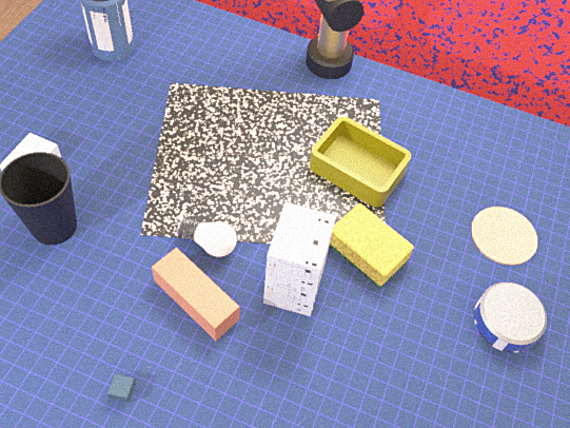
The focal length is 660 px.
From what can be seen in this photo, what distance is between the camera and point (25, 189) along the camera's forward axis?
848 millimetres

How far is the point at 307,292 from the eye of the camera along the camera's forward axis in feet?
2.591

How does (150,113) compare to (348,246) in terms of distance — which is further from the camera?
(150,113)

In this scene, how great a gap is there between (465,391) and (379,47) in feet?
2.393

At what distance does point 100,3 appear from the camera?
962 mm

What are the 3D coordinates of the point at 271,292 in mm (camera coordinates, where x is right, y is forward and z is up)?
(-17, 816, -96)

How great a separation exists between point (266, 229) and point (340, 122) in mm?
202

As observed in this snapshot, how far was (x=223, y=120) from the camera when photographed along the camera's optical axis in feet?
3.305

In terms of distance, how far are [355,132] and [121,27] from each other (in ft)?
1.290

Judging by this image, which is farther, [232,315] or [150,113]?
[150,113]

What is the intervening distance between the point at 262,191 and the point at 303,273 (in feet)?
0.715

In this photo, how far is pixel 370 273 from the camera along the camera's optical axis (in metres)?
0.859

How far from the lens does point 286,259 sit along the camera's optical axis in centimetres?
74.0

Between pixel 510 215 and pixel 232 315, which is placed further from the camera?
pixel 510 215

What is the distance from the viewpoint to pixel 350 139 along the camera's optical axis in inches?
39.24

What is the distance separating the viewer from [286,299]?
0.821m

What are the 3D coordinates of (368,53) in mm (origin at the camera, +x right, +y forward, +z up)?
(167, 1309, 322)
